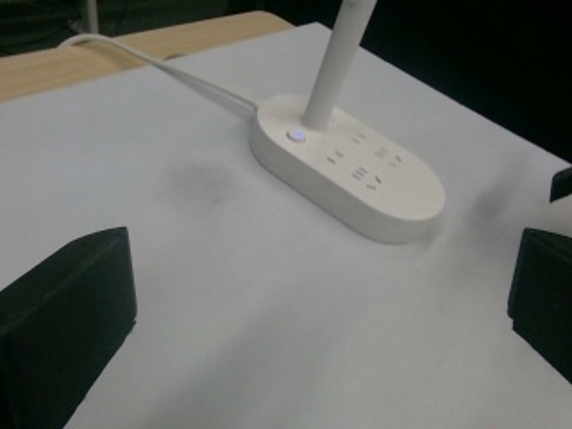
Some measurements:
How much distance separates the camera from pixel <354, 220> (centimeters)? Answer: 30.1 centimeters
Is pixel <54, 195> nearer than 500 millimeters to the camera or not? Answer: yes
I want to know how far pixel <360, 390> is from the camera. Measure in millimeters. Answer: 223 millimeters
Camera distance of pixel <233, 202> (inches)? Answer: 11.7 inches
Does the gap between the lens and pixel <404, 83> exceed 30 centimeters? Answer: yes
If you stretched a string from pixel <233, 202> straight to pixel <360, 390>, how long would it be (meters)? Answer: 0.156 meters
